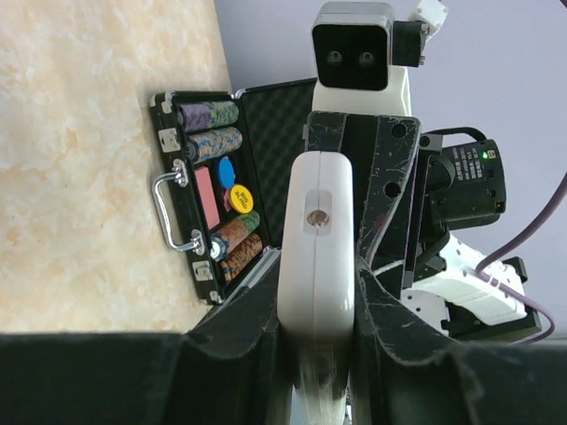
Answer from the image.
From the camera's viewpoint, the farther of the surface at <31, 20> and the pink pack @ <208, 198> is the pink pack @ <208, 198>.
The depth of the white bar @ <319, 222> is 98 mm.
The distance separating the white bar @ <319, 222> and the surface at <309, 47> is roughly 776 mm.
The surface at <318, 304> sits 88 mm from the camera.
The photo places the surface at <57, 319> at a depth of 374 mm.
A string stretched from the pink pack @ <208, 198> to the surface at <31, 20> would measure 296 mm.
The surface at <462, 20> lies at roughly 712 mm from the camera.
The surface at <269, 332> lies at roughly 80 mm from the camera.
